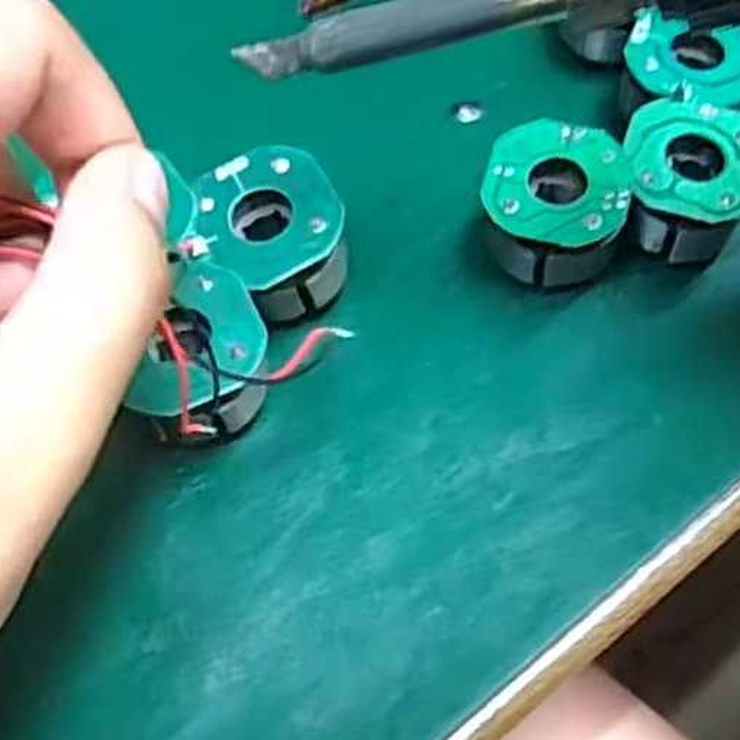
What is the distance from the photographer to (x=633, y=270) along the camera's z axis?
0.214m

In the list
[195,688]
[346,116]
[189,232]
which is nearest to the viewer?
[195,688]

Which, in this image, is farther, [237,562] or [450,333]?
[450,333]

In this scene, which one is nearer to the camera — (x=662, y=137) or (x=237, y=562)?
(x=237, y=562)

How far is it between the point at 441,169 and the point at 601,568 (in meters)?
0.104

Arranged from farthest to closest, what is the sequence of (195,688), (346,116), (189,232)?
(346,116)
(189,232)
(195,688)

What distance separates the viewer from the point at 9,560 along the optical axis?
11.8 cm

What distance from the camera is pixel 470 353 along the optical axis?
0.206 meters

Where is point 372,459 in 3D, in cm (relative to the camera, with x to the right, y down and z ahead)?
(0.1, 1.8, 19.5)

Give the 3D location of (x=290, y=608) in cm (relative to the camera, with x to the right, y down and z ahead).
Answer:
(-1.5, 4.5, 18.1)

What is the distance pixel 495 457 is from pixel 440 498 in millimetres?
14

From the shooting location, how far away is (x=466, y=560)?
7.18 inches

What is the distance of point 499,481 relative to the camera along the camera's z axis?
7.51 inches

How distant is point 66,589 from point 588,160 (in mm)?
134

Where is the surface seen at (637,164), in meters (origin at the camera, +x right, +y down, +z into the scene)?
(0.056, -0.043, 0.203)

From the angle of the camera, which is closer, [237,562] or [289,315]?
[237,562]

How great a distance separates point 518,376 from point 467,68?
8.9 centimetres

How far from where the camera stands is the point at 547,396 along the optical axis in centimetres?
20.0

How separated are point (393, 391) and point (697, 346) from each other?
2.60 inches

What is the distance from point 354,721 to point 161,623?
0.041 metres

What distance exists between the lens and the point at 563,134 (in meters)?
0.207

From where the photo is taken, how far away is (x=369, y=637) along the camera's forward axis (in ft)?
0.579

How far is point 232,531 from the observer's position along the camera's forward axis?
188mm
